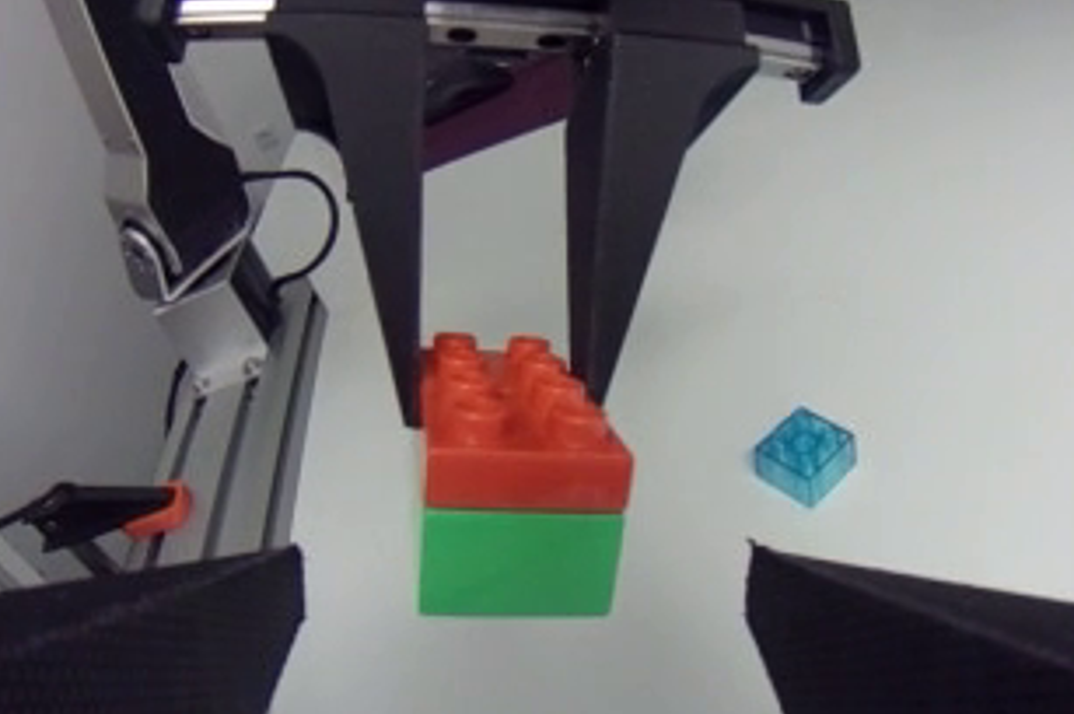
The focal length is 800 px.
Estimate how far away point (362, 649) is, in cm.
33.3
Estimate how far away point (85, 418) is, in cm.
164.3
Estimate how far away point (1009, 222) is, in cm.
41.2
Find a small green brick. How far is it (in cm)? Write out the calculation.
Pixel: (509, 561)
Endpoints: (420, 561), (616, 567)
Size in pixels = √((616 − 420)² + (567 − 561)²) = 196 px
Physical size ≈ 3.1 cm
Distance from the camera = focal length × physical size / size in pixels = 800 × 3.1 / 196 = 12.7 cm
